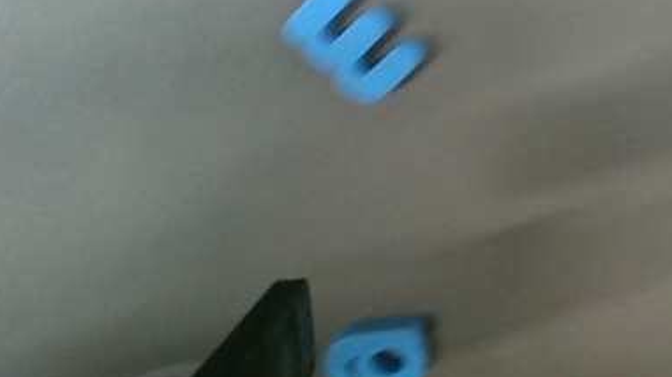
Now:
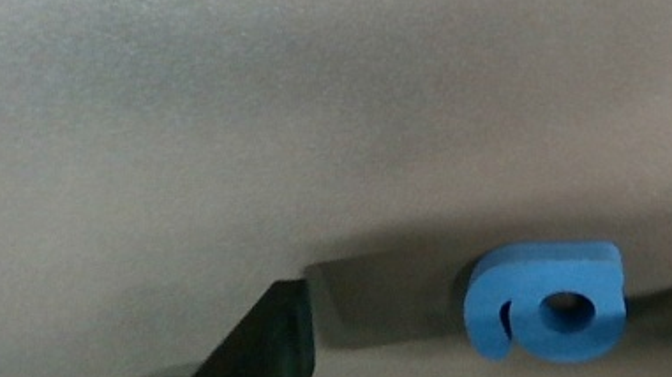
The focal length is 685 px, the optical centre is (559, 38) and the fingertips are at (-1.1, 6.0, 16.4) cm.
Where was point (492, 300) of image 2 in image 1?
[344, 356]
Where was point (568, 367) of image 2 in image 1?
out of view
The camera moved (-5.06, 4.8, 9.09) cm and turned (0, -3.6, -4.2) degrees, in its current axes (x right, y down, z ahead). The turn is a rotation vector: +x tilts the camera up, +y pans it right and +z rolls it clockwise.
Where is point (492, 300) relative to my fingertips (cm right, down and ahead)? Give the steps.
Same point in image 1: (344, 356)
Lens distortion: small
With the camera's turn undone = (344, 356) rotated by (0, 3.6, 4.2) degrees = (368, 335)
Disparity in x = 368 - 492 = -124 px
Pixels from centre = 368 - 559 = -191 px
Depth = (focal length · move right - pixels from centre · move ahead) / disparity = (685 · (-5.06) - (-191) · 9.09) / (-124) = (-3466.1 - (-1736.19)) / (-124) = -1729.91 / (-124) = 14.0 cm
Right of the camera = (x - centre x) · depth / focal length = (492 - 559) · 14.0 / 685 = -1.4 cm
Down from the camera = (y - centre y) · depth / focal length = (300 - 38) · 14.0 / 685 = 5.4 cm
From the fingertips = (right, down, depth) - fingertips = (-1.4, 5.4, 14.0) - (-1.1, 6.0, 16.4) = (-0.3, -0.6, -2.4) cm
Is that point where the fingertips would close? yes
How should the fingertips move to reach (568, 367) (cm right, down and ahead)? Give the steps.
Same point in image 1: out of view, so can't triangulate
Depth by eye ≈ 14.9 cm
Right of the camera = (x - centre x) · depth / focal length = (568 - 559) · 14.9 / 685 = 0.2 cm
Down from the camera = (y - centre y) · depth / focal length = (367 - 38) · 14.9 / 685 = 7.2 cm
From the fingertips = (right, down, depth) - fingertips = (0.2, 7.2, 14.9) - (-1.1, 6.0, 16.4) = (1.3, 1.2, -1.5) cm
Is that point where the fingertips would close? maybe
